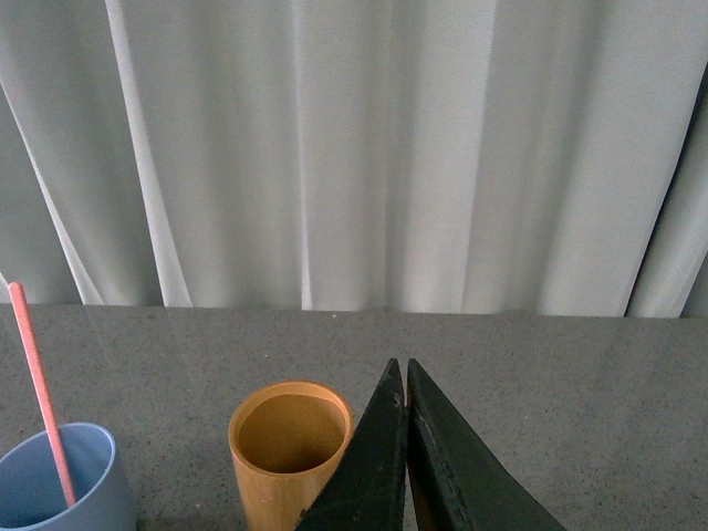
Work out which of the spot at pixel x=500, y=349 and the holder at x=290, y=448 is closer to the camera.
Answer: the holder at x=290, y=448
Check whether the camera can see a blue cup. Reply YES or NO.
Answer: YES
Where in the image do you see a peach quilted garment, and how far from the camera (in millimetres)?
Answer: no peach quilted garment in this image
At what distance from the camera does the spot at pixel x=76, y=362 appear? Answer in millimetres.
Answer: 539mm
